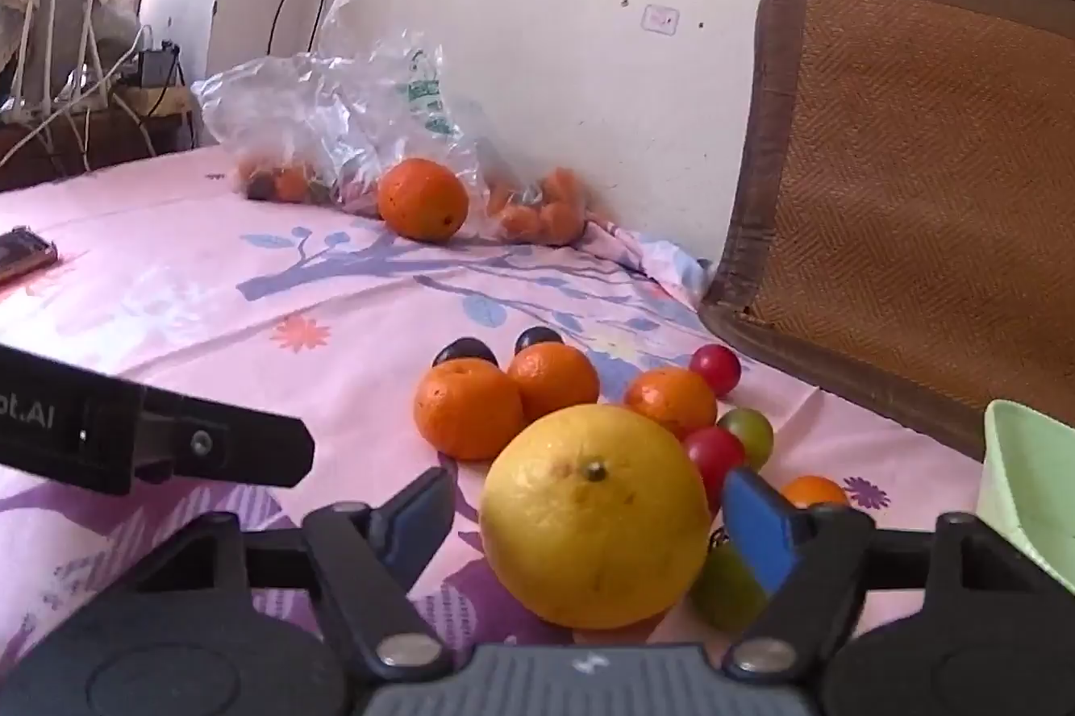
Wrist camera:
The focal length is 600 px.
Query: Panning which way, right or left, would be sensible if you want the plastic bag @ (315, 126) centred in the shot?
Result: left
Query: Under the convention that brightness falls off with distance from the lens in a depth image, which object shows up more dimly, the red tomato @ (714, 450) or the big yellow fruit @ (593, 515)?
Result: the red tomato
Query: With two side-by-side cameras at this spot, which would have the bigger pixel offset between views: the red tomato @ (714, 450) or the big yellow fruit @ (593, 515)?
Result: the big yellow fruit
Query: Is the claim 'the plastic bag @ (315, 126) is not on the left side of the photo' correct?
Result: no
